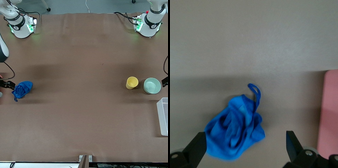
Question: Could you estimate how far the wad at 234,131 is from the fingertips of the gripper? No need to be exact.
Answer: Around 8 cm

